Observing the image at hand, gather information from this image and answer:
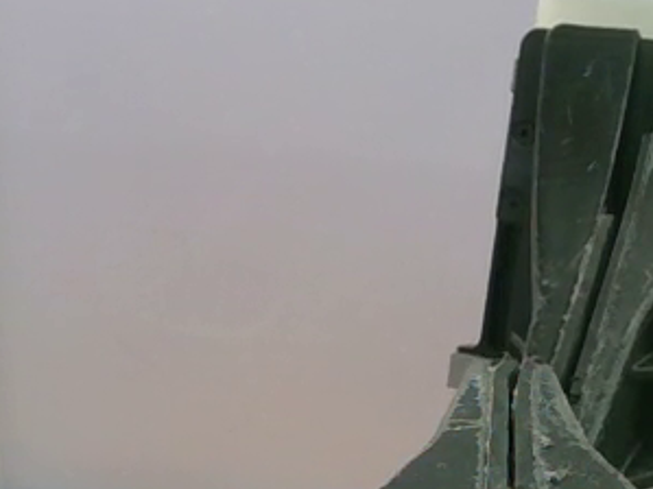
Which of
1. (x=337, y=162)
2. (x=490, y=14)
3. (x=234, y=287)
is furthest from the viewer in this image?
(x=234, y=287)

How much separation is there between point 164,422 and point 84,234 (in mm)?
211

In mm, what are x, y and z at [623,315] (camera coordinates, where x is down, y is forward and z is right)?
(13, 172, 56)

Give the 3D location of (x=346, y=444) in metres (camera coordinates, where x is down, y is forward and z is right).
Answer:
(0.203, 0.968, 0.022)

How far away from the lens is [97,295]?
1.043 meters

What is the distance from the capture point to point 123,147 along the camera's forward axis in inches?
39.32

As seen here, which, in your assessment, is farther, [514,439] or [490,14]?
[490,14]

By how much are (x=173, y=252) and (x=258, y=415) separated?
0.187 meters

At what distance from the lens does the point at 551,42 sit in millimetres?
219

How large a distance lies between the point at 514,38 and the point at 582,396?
714 millimetres

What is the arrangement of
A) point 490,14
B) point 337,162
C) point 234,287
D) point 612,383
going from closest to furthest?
1. point 612,383
2. point 490,14
3. point 337,162
4. point 234,287

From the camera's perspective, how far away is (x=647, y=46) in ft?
0.704

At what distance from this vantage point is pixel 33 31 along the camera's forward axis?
1.011m

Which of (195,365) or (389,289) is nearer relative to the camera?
(389,289)

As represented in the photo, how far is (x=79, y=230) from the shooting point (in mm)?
1035

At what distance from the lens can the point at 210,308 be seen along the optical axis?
997 millimetres

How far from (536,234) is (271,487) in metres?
0.859

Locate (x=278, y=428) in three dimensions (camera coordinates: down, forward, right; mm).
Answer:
(190, 993, -46)

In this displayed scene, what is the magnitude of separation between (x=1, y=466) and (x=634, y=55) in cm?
105.4

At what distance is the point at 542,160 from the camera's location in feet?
0.678

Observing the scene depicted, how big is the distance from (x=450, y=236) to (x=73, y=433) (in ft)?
1.580

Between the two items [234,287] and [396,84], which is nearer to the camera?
[396,84]

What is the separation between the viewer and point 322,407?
971 mm
